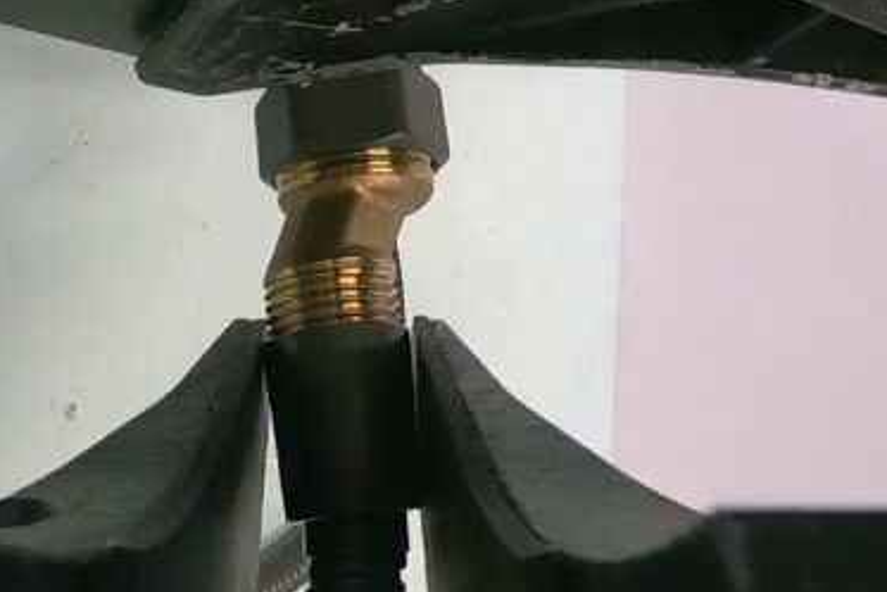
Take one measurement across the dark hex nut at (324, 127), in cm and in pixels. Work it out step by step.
Real size: about 3.0 cm
Edges: (258, 134), (443, 115)
Size in pixels = sqrt((443 - 258)^2 + (134 - 115)^2) = 186 px
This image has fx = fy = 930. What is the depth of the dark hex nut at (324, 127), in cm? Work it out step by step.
Distance from the camera = focal length * real size / size in pixels = 930 * 3.0 / 186 = 15.0 cm
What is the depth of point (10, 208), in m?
0.220
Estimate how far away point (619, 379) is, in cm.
64.6
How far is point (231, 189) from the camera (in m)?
0.284
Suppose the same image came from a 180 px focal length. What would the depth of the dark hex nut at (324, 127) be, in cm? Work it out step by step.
Distance from the camera = focal length * real size / size in pixels = 180 * 3.0 / 186 = 2.9 cm
